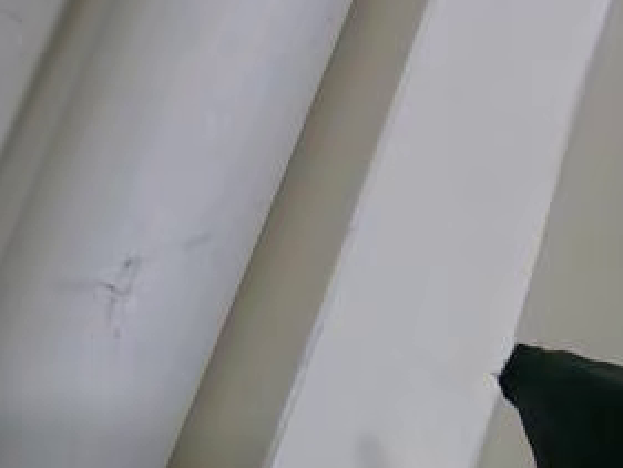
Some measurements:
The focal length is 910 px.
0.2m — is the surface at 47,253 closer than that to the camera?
Yep.
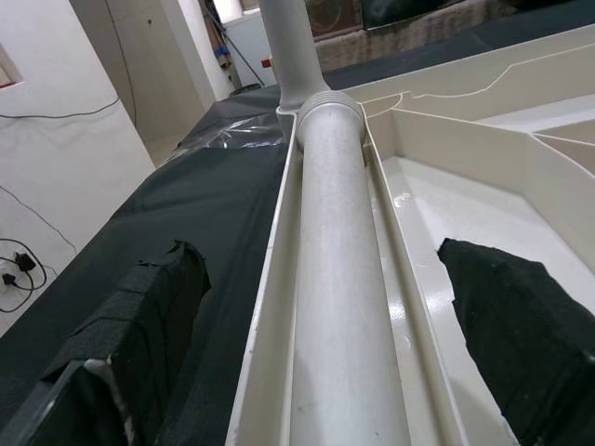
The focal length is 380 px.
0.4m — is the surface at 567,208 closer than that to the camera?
Yep.
